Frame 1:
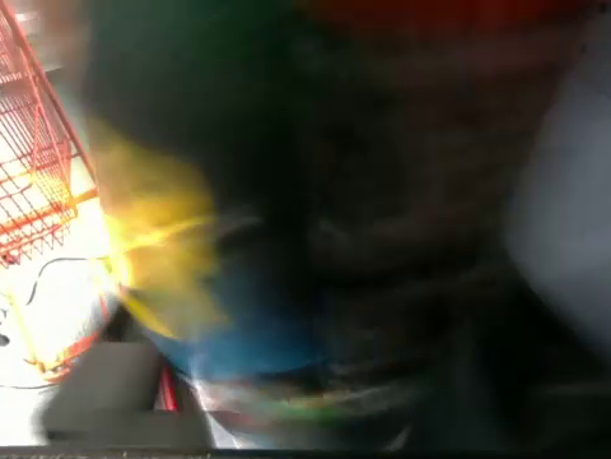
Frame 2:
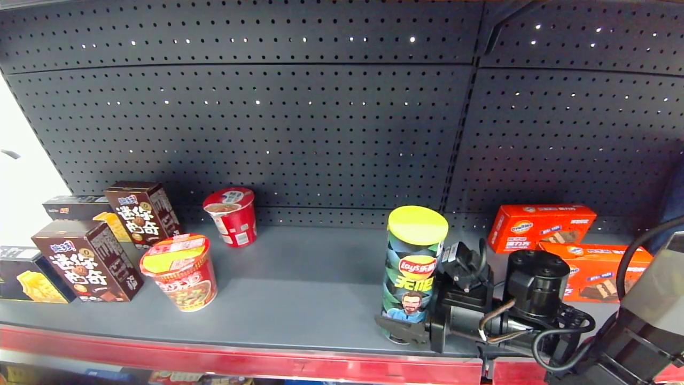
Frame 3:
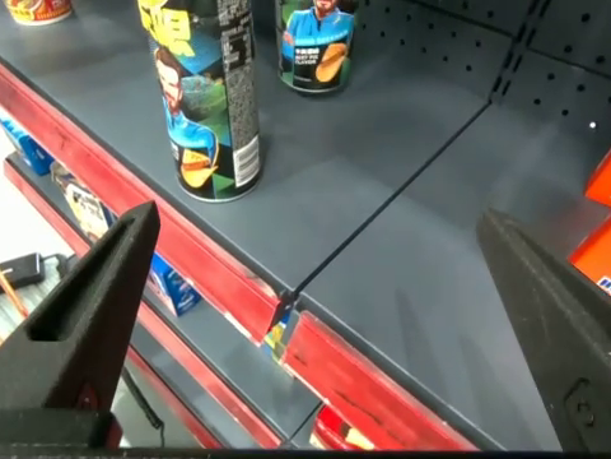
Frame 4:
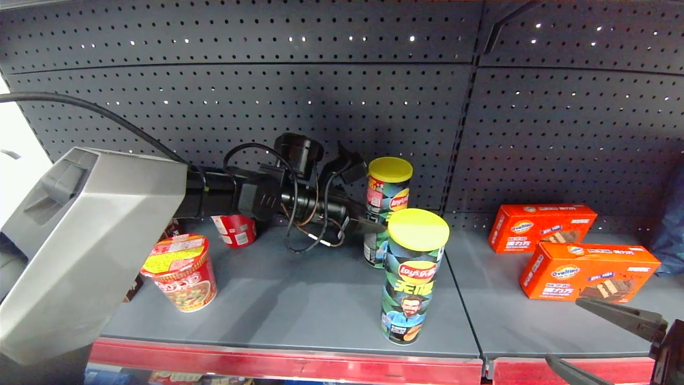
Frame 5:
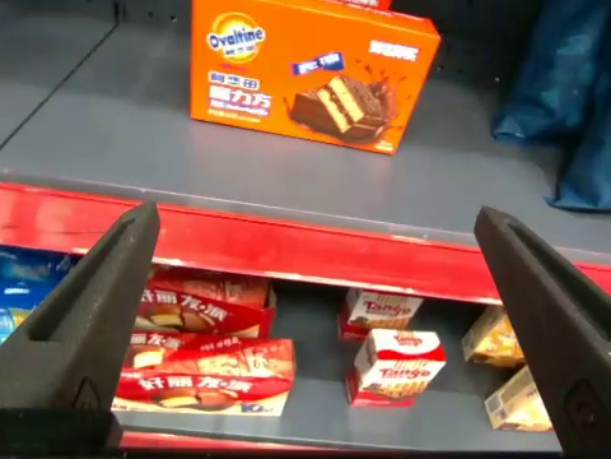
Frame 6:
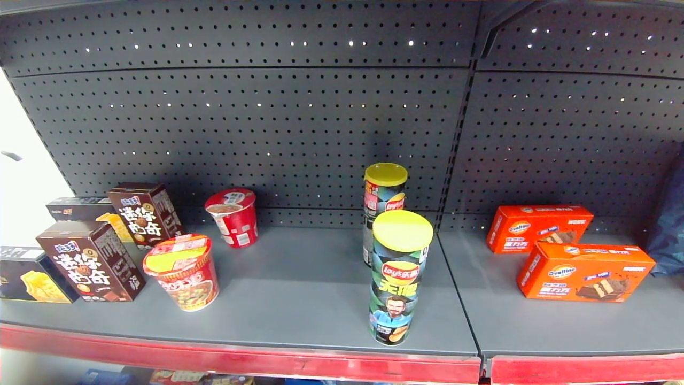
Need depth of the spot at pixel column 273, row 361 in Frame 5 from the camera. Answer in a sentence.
I'd say 51.3 cm.
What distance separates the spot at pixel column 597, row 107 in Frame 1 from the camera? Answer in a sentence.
It's roughly 26.7 cm from the lens.
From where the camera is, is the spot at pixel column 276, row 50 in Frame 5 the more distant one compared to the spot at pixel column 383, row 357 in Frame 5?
No
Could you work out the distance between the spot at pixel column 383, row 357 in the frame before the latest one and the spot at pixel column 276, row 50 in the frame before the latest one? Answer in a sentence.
The distance is about 39.3 cm.
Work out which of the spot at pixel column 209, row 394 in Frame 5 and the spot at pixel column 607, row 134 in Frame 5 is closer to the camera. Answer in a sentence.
That's the spot at pixel column 607, row 134 in Frame 5.
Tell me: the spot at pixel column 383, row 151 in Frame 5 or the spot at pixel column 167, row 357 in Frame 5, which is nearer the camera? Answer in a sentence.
I'd say the spot at pixel column 383, row 151 in Frame 5.
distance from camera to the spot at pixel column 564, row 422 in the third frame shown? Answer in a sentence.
I'd say 8.6 cm.
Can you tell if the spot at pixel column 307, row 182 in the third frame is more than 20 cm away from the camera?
Yes
